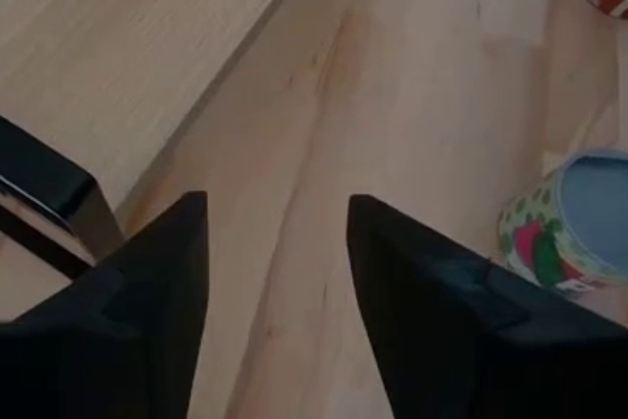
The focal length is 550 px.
How far am I from the low can at (596,232), measured at the fingertips (millimetres)? Roughly is fine. Answer in a sentence.

From the fingertips, the distance to the low can at (596,232) comes to 219 millimetres.

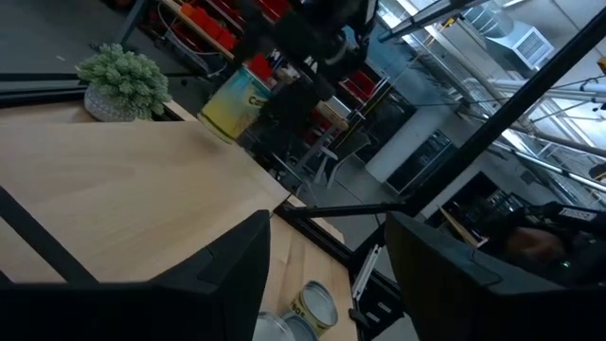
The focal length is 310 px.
How far am I from the low can at (312,304), measured at the fingertips (millimetres)? Roughly is fine. Answer in a sentence.

From the fingertips, the distance to the low can at (312,304) comes to 450 millimetres.

